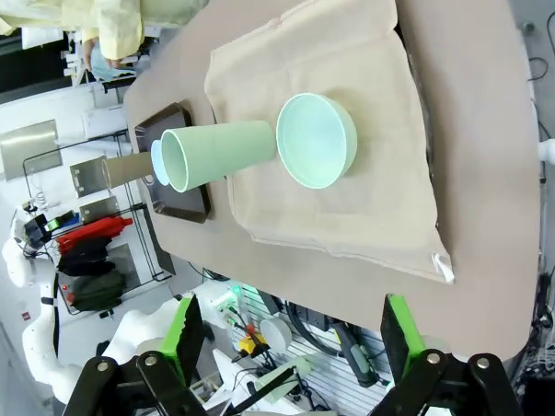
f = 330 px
In three-dimensional space, how far apart are the spot at pixel x=232, y=222 and the spot at pixel x=98, y=160? Use a full sentence.

The segment joining the spot at pixel x=232, y=222 and the spot at pixel x=98, y=160 has a length of 393.9 cm.

Please tell me the depth of the spot at pixel x=91, y=109 as seen from the camera. Use a full sentence.

The camera is separated from the spot at pixel x=91, y=109 by 374.1 cm.

Farther one, the spot at pixel x=461, y=74 or the spot at pixel x=213, y=227? Use a full sentence.

Out of the spot at pixel x=461, y=74 and the spot at pixel x=213, y=227, the one further from the camera is the spot at pixel x=213, y=227.

Give me the direct distance from the spot at pixel x=91, y=109 to the spot at pixel x=20, y=128. Use a full sentence.

The straight-line distance between the spot at pixel x=91, y=109 and the spot at pixel x=20, y=128 is 99.2 cm.

Of the spot at pixel x=20, y=128 and the spot at pixel x=467, y=90, which one is farther from the camera? Use a full sentence.

Of the two, the spot at pixel x=467, y=90 and the spot at pixel x=20, y=128, the farther is the spot at pixel x=20, y=128.

Tell me if the spot at pixel x=98, y=160 is beyond 900 cm from the camera.

No.

